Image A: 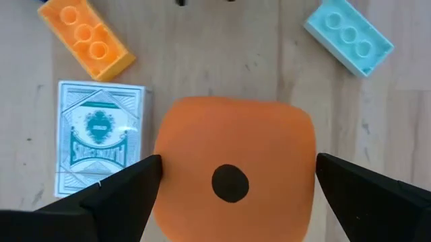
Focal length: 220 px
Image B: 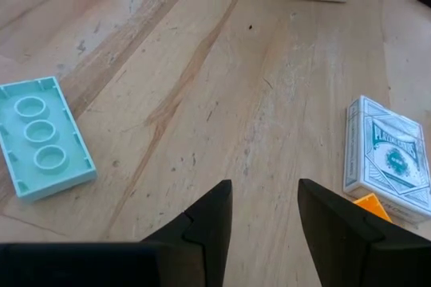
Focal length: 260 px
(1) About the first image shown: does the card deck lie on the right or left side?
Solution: left
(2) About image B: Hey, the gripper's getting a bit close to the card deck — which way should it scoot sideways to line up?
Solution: right
